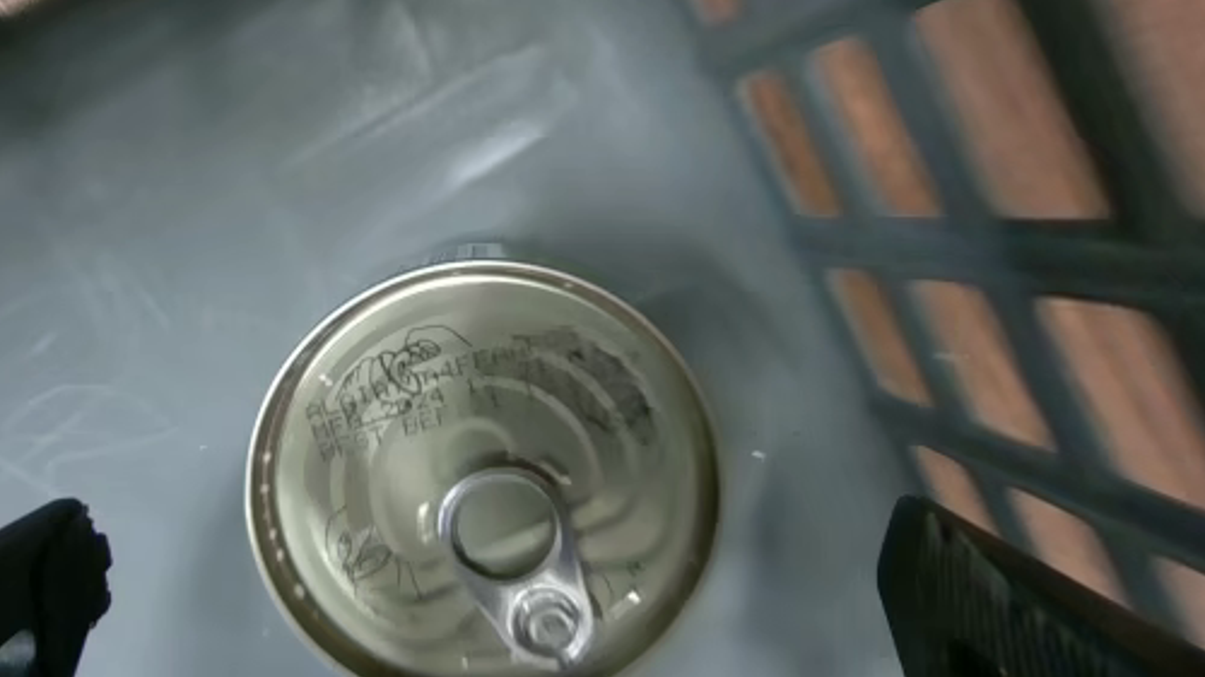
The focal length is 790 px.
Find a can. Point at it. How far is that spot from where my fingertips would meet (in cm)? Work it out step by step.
Where the fingertips would meet: pixel (484, 541), depth ≈ 9.5 cm
Can: pixel (483, 492), depth ≈ 12.1 cm
Forward = object depth - fingertip depth = 12.1 - 9.5 = 2.6 cm
Right of the fingertips ≈ -0.1 cm
Down from the fingertips ≈ 0.2 cm
Total distance = √(forward² + right² + down²) = √(2.6² + (-0.1)² + 0.2²) = 2.6 cm
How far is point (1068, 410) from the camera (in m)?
0.091
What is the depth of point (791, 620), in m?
0.164
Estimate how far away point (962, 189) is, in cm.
8.9
